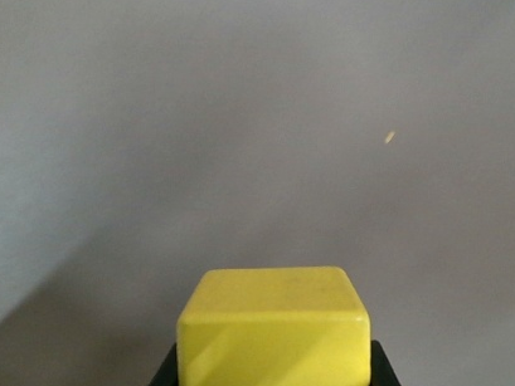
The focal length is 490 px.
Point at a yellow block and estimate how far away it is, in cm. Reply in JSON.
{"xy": [275, 343], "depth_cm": 12.9}
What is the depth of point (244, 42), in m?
0.324
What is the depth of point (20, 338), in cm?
38.6
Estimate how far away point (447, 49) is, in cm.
34.6
